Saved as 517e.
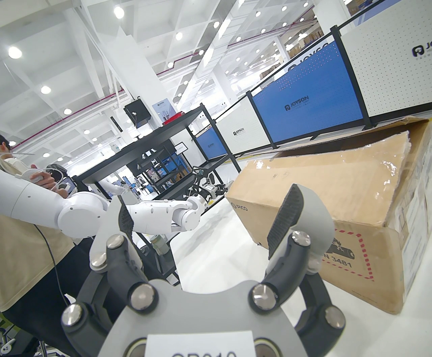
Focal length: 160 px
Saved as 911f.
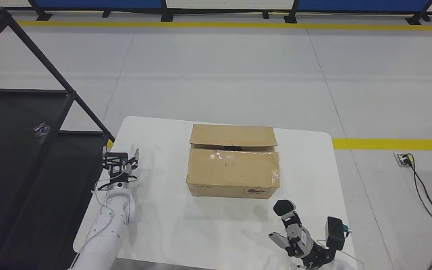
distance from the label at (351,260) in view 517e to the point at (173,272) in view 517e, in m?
0.853 metres or so.
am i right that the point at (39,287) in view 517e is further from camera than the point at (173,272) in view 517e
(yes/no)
No
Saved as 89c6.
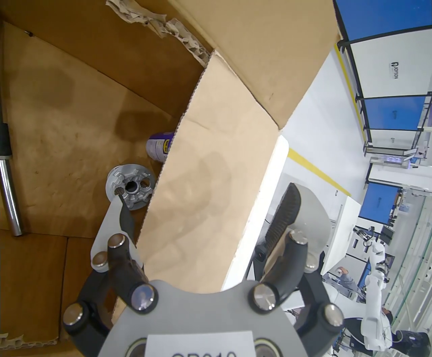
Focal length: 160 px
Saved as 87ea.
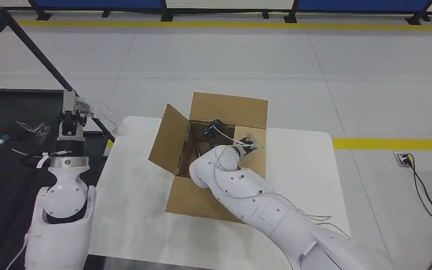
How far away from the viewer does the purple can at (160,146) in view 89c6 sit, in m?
The purple can at (160,146) in view 89c6 sits about 0.216 metres away.
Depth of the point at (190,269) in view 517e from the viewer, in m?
Roughly 0.498 metres.
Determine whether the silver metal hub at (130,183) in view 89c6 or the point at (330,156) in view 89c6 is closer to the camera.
Looks like the silver metal hub at (130,183) in view 89c6.
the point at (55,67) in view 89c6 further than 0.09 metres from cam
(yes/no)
Yes
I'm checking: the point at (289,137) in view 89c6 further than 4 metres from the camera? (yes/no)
No
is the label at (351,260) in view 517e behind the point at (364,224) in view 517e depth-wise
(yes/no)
Yes
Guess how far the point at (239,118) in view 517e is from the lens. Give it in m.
The point at (239,118) in view 517e sits about 3.435 metres away.
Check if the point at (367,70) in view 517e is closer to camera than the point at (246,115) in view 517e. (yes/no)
Yes
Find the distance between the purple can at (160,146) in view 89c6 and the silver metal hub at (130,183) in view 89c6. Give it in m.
It's about 0.078 metres.
